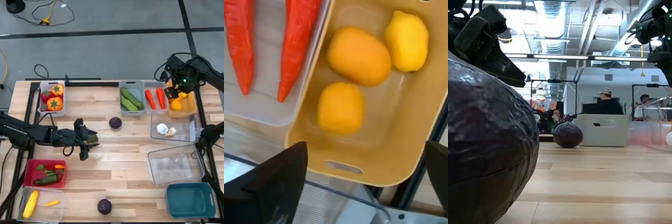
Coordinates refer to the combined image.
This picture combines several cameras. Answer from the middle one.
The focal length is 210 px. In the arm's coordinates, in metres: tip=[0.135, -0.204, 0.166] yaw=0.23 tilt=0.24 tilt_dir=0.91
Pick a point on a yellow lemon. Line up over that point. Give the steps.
Yellow lemon: at (408, 41)
Spot straight below the gripper: (338, 111)
Offset right in the picture ≈ 0.080 m
Offset up in the picture ≈ 0.075 m
Picture right, in the arm's axes = (cos(yaw), sin(yaw)) = (cos(0.23), sin(0.23)) = (0.974, 0.228)
Picture up, in the arm's axes = (-sin(yaw), cos(yaw)) = (-0.228, 0.974)
Move = offset right * picture right + offset up * picture up = 0.080 * (0.974, 0.228) + 0.075 * (-0.228, 0.974) = (0.061, 0.091) m
New position = tip + move = (0.135, -0.204) + (0.061, 0.091) = (0.196, -0.113) m
Distance to move = sqrt(0.061^2 + 0.091^2) = 0.110 m
Lined up before the move (within 0.02 m)? 0.110 >= 0.02, so no
